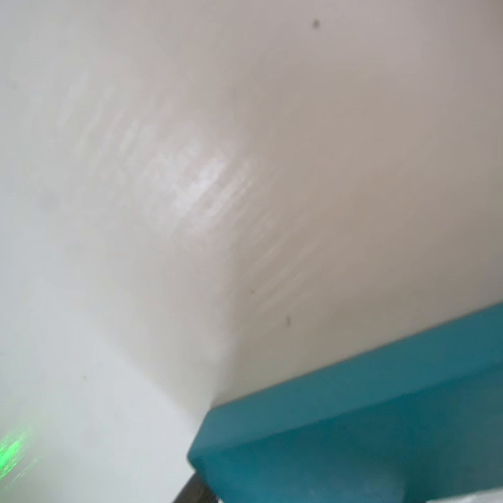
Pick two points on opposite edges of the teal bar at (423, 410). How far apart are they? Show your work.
Actual span ≈ 3.2 cm
Edges: (409, 337), (441, 498)
Span in the image = √((441 - 409)² + (498 - 337)²) = 164 px
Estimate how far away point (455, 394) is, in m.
0.063
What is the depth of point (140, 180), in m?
0.070
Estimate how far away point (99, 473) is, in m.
0.117
